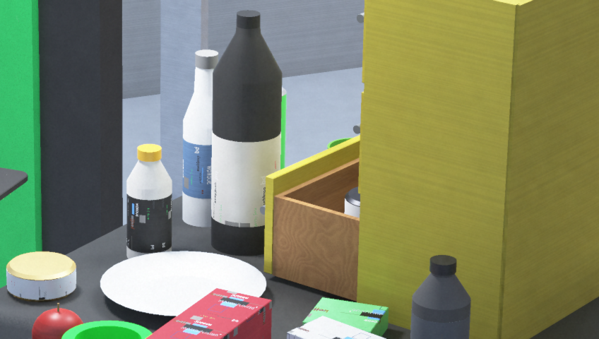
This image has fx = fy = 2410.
[INFO] farther from camera (pixel <133, 323> vs pixel <174, 195>): pixel <174, 195>
[INFO] pixel <176, 115> z-depth: 5.8 metres
[INFO] less depth (the bottle at <244, 138> vs pixel <198, 13>): the bottle at <244, 138>
[INFO] estimated depth of the plate at <177, 280>: 3.0 metres
[INFO] pixel <309, 46>-pixel <234, 268> closer to camera: pixel <234, 268>
